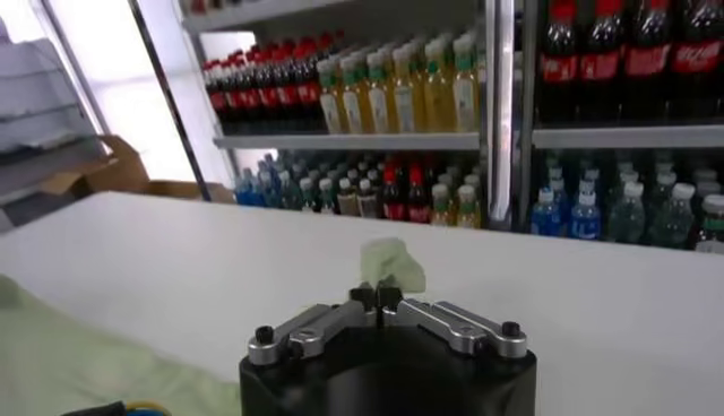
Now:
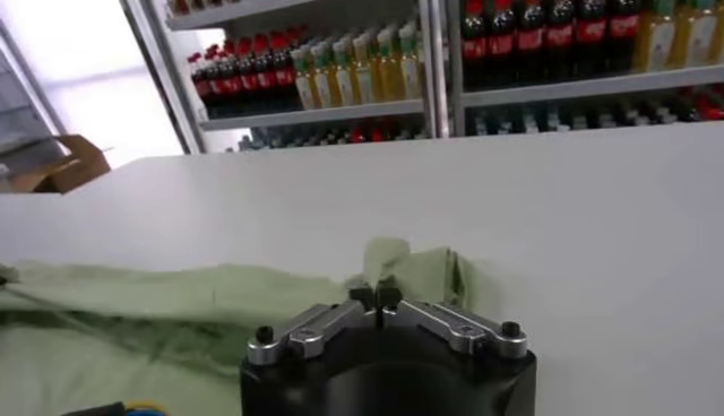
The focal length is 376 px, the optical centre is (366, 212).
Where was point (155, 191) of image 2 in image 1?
[71, 262]
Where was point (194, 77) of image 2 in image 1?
[208, 87]
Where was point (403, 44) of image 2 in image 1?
[458, 60]
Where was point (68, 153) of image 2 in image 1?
[109, 152]
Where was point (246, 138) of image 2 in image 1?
[267, 158]
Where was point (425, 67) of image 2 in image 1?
[486, 91]
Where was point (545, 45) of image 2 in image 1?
[670, 70]
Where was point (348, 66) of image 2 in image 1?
[385, 84]
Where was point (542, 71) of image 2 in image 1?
[659, 107]
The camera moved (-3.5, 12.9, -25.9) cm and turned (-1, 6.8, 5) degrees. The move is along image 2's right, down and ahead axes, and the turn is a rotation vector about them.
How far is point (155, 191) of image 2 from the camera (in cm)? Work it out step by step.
Match in image 1: (71, 262)
Lens distortion: small
Without the rotation = (71, 262) rotated by (1, -6.8, -5) degrees = (-2, 291)
Shift in x = -2 - 155 = -157 px
Pixels from centre = -2 - 366 = -368 px
Depth = (focal length * move right - pixels from centre * move ahead) / shift = (376 * (-3.5) - (-368) * (-25.9)) / (-157) = (-1316 - 9531.2) / (-157) = -10847.2 / (-157) = 69.1 cm
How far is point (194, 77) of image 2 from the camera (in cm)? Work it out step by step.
Match in image 1: (208, 87)
Lens distortion: small
Without the rotation = (208, 87) rotated by (1, -6.8, -5) degrees = (140, 89)
Shift in x = 140 - 194 = -54 px
Pixels from centre = 140 - 366 = -226 px
Depth = (focal length * move right - pixels from centre * move ahead) / shift = (376 * (-3.5) - (-226) * (-25.9)) / (-54) = (-1316 - 5853.4) / (-54) = -7169.4 / (-54) = 132.8 cm
